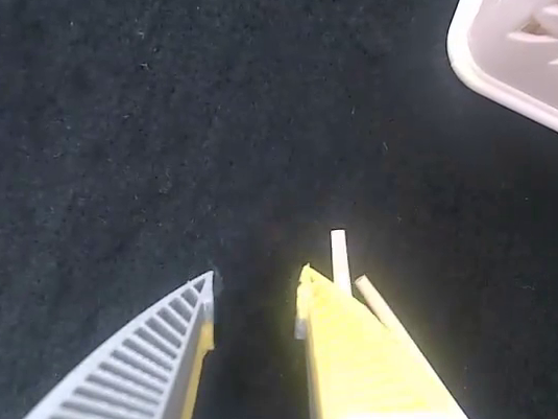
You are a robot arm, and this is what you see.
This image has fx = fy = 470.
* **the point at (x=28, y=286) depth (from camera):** 144 millimeters
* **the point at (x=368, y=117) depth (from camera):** 171 millimeters
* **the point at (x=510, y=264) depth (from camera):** 177 millimeters
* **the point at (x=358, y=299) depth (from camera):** 163 millimeters
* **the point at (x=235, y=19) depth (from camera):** 167 millimeters
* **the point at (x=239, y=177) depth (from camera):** 160 millimeters
